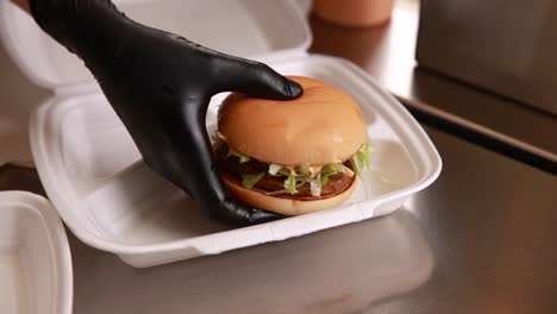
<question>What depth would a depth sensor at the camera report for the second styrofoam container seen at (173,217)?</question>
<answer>~77.3 cm.</answer>
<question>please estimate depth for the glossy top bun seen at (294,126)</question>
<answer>~72.3 cm.</answer>
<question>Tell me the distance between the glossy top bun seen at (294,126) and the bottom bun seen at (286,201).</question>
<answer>~5.0 cm.</answer>
